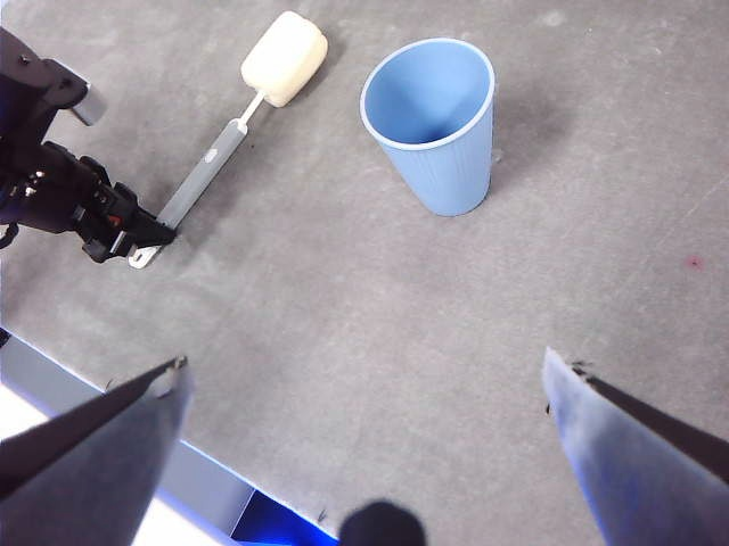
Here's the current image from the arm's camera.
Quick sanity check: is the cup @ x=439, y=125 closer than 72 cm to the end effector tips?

Yes

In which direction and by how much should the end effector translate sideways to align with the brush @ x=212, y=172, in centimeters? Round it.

15 left

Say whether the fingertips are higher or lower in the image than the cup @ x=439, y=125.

Lower

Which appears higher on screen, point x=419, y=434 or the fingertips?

The fingertips

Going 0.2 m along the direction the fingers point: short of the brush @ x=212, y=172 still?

Yes

